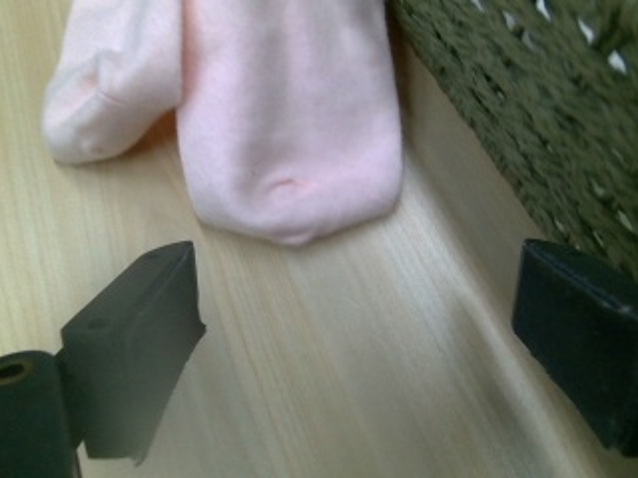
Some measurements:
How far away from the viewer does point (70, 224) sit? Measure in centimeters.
About 16.3 cm.

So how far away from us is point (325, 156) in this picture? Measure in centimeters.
About 14.7 cm.

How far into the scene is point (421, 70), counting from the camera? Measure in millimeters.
About 160 mm.

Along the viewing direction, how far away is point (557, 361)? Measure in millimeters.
About 81 mm.

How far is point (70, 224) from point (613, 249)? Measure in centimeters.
About 17.4 cm.

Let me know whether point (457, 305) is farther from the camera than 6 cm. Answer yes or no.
Yes.

